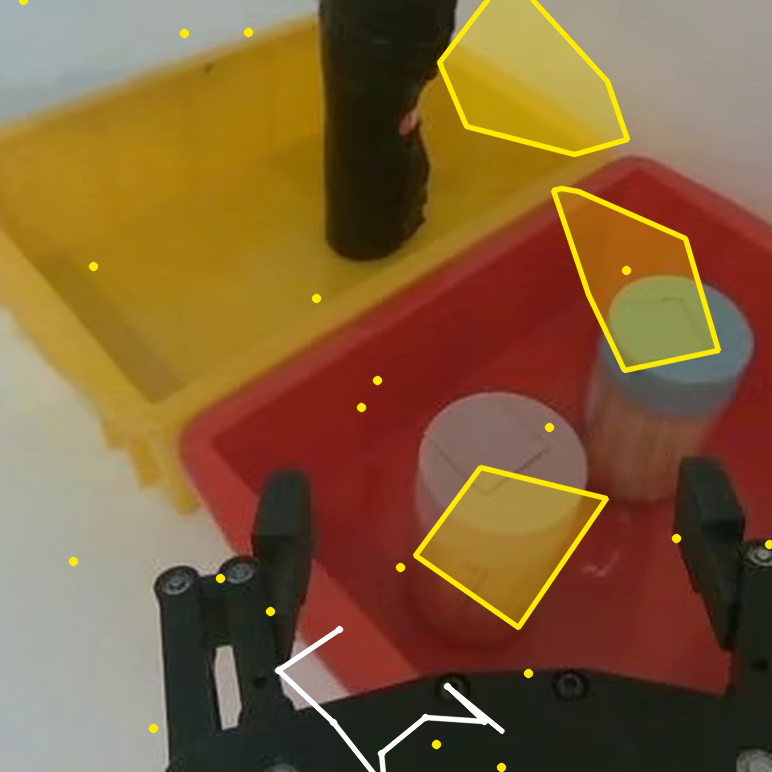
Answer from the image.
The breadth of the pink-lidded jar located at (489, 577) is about 1.9 inches.
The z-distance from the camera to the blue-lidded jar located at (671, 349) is 11.5 inches.
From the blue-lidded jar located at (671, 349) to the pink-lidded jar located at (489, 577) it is 3.8 inches.
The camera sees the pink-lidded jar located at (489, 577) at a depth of 10.1 inches.
